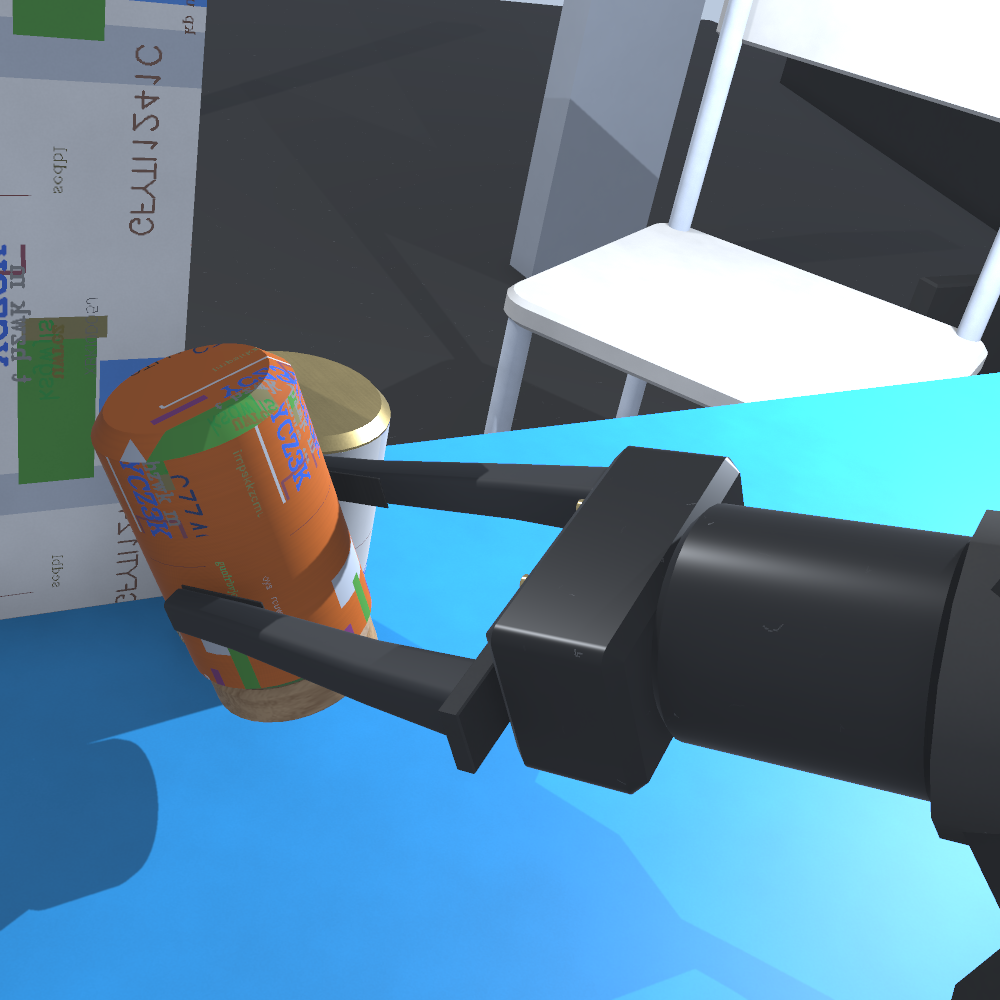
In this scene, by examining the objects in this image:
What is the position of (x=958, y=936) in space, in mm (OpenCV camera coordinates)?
(163, 155, 441)

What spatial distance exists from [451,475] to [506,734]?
134 mm

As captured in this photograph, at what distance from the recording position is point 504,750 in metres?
0.478

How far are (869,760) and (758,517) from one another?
0.064 m

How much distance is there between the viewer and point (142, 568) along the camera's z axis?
0.504m

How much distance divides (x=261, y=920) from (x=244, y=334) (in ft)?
5.987

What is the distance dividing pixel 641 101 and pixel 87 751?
227.4 centimetres

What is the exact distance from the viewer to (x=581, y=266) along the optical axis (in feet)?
4.565

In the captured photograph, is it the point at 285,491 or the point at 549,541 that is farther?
the point at 549,541

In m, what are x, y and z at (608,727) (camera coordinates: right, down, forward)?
(0.026, 0.055, 0.300)

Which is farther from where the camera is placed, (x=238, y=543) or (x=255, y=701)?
(x=255, y=701)

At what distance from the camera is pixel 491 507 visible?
1.292 feet

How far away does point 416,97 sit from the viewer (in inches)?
145.32

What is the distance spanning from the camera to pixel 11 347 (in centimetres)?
42.7

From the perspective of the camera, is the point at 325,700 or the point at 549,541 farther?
the point at 549,541

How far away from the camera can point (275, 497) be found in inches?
14.52

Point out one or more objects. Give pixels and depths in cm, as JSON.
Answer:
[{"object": "jar", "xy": [235, 507], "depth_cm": 36.3}]

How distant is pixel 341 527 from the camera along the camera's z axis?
0.401m
